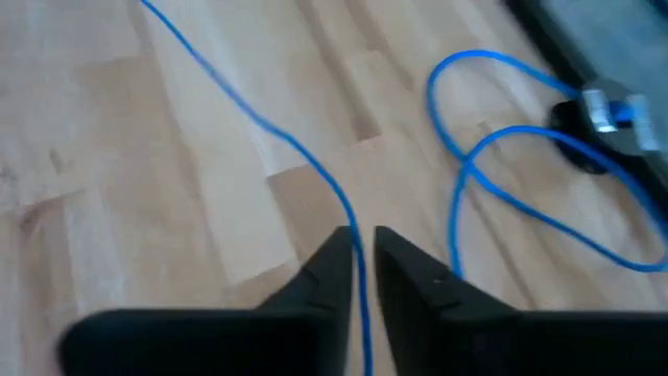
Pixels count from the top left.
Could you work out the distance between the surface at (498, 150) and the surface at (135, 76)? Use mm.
262 mm

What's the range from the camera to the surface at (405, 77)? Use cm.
26.4 cm

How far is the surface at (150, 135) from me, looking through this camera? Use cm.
20.4 cm

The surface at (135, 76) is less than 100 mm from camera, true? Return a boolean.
false

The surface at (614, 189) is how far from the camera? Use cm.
27.3 cm

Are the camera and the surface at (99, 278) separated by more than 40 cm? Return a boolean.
false

